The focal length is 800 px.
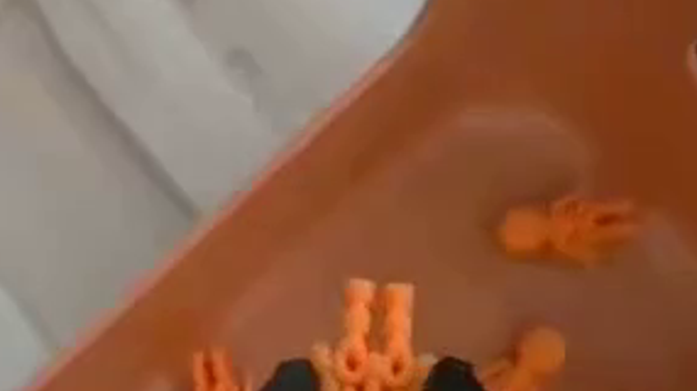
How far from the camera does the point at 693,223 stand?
206 millimetres

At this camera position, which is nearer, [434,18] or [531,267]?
[434,18]

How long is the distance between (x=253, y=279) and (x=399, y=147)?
5.3 centimetres

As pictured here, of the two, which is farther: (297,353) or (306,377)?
(297,353)

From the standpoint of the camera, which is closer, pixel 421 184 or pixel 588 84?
pixel 588 84

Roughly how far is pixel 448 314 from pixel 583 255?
0.038m

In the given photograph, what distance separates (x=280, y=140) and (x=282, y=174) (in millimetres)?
54

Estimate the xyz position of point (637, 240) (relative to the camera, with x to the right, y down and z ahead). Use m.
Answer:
(0.076, 0.013, 0.215)

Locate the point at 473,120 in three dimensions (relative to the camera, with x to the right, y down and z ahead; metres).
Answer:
(0.034, -0.020, 0.223)

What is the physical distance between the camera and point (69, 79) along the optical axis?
234 millimetres

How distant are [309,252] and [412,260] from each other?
28 millimetres

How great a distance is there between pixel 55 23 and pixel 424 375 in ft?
0.603

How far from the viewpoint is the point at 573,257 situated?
0.693ft

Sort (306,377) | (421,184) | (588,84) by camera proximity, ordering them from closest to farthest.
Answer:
(306,377), (588,84), (421,184)

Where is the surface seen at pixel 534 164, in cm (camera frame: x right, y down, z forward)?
(5.0, -0.8, 22.1)

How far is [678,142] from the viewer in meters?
0.192

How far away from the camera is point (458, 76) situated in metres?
0.208

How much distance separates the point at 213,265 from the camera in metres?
0.185

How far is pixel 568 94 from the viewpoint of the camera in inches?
8.25

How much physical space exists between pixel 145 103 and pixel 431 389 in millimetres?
161

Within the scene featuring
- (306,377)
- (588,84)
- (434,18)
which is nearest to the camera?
(306,377)

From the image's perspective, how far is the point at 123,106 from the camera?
23.2cm

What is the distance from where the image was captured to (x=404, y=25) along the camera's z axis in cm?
23.6
